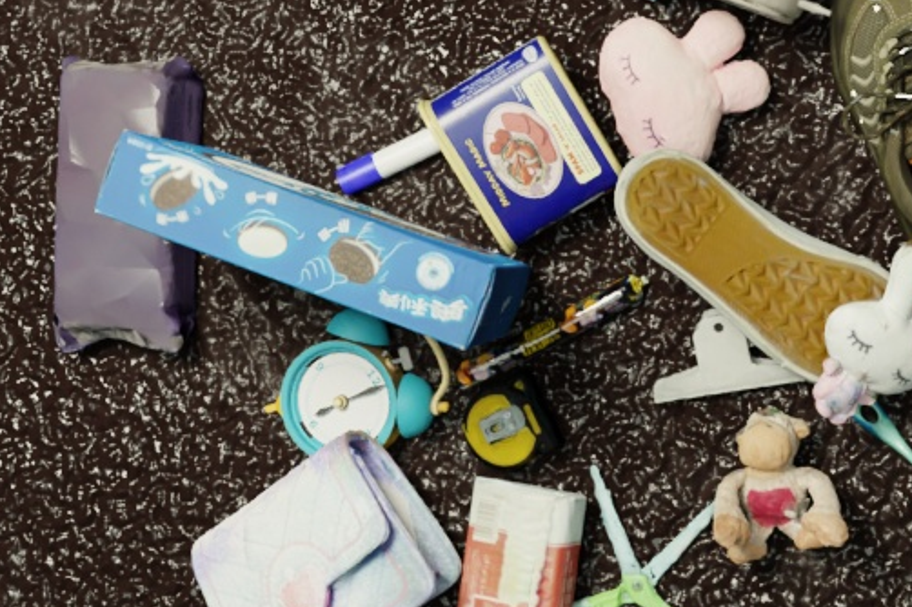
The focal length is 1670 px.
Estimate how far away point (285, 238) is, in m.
1.019
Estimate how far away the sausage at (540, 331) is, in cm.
112.1
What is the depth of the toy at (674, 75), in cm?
109.2
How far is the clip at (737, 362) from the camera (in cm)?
110.6
